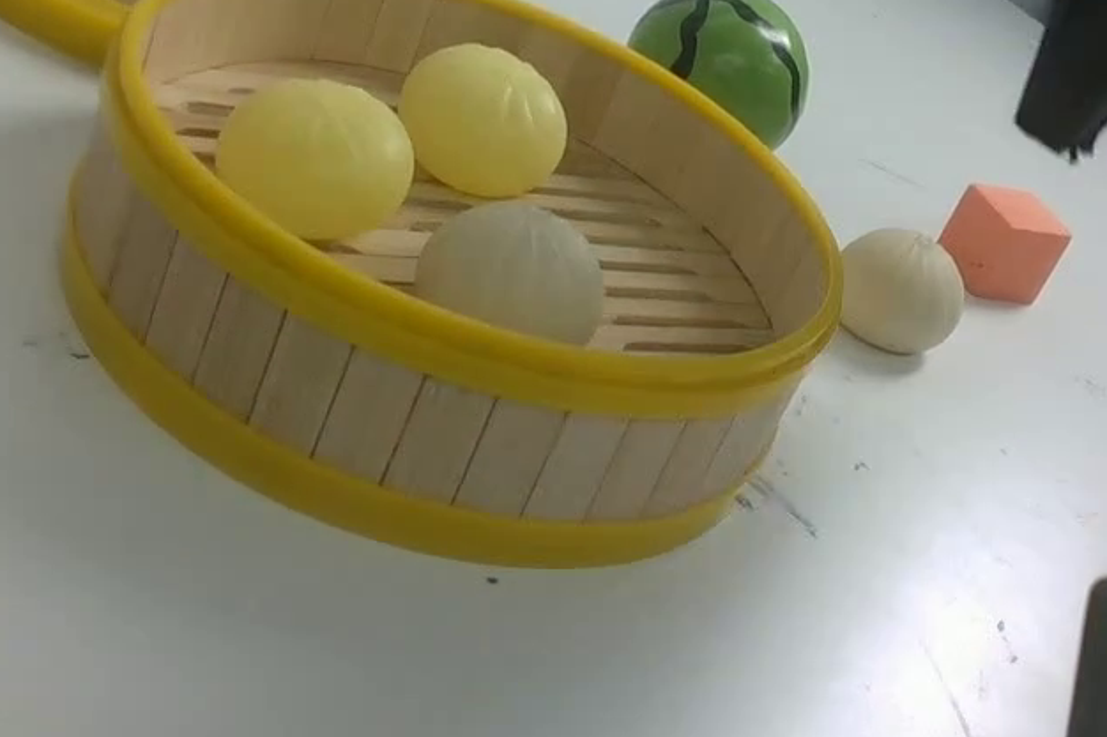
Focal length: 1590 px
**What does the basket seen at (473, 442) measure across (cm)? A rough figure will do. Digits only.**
20

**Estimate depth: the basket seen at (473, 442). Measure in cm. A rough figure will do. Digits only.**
39

